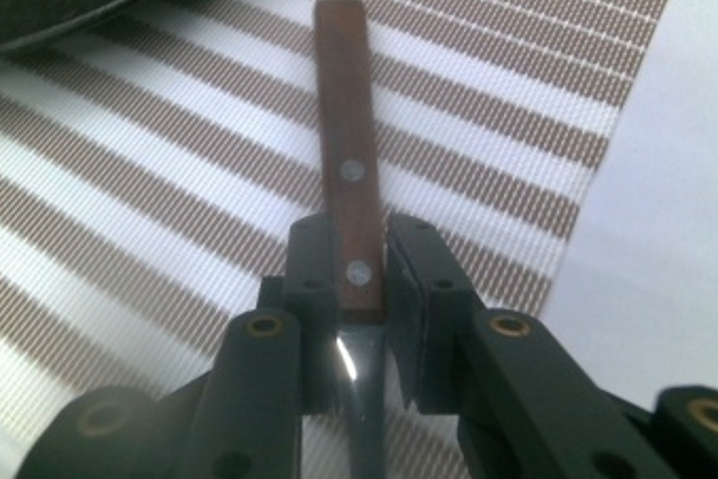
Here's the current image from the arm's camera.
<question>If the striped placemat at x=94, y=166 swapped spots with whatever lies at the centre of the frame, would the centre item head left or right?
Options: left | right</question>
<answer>left</answer>
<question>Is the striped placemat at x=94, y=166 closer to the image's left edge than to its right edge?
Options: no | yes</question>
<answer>yes</answer>
